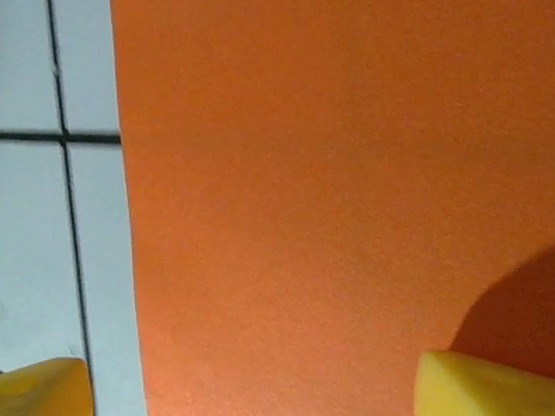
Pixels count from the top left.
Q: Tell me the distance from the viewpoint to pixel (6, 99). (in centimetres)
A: Approx. 18.0 centimetres.
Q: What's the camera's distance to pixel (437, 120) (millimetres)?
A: Approx. 88 millimetres.
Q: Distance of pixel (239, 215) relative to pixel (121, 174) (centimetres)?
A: Approx. 4.3 centimetres.
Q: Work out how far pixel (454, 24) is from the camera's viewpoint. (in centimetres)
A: Approx. 8.3 centimetres.
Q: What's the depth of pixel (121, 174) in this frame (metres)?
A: Approx. 0.144 metres.
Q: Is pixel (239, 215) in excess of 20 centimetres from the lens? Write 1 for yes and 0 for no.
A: 0
